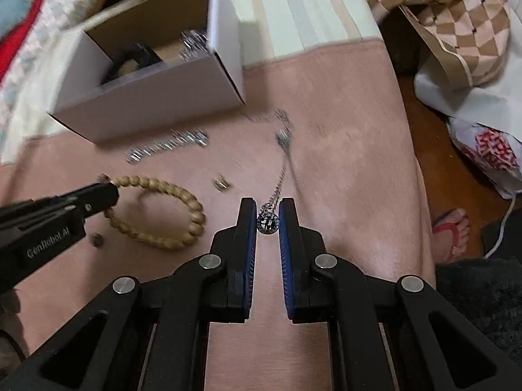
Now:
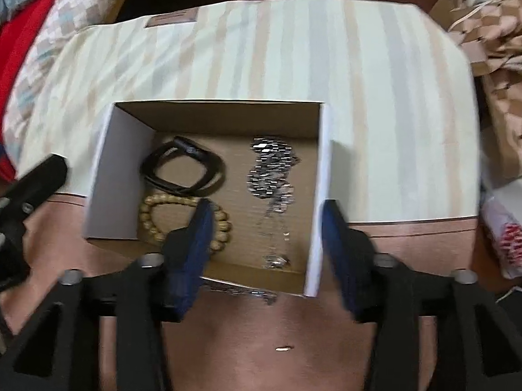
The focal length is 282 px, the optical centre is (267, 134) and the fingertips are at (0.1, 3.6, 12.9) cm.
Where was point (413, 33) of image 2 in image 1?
out of view
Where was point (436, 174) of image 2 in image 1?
[326, 17]
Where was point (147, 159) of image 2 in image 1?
[107, 76]
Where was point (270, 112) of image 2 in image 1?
[183, 2]
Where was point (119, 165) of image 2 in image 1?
[86, 78]
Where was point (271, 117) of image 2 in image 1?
[185, 6]
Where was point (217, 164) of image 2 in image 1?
[157, 59]
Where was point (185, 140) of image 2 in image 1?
[132, 44]
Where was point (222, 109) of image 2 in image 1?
[151, 11]
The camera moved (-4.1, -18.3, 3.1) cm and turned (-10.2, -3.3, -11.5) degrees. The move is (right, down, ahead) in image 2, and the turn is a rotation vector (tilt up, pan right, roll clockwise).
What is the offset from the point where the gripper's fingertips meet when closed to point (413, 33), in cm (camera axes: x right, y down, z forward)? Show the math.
Same point in image 1: out of view, so can't triangulate
Depth ≈ 24.3 cm
Right of the camera ≈ 14.7 cm
Down from the camera ≈ -10.2 cm
From the fingertips = (right, down, depth) − fingertips = (14.7, -10.2, 24.3) − (0.1, 3.6, 12.9) = (14.6, -13.8, 11.4) cm
Between the fingers? no
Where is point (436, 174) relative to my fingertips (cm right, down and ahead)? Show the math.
Same point in image 1: (326, 17)
Lens distortion: too large to triangulate
Depth ≈ 20.7 cm
Right of the camera ≈ 14.4 cm
Down from the camera ≈ 3.4 cm
From the fingertips = (right, down, depth) − fingertips = (14.4, 3.4, 20.7) − (0.1, 3.6, 12.9) = (14.3, -0.2, 7.8) cm
Between the fingers? no
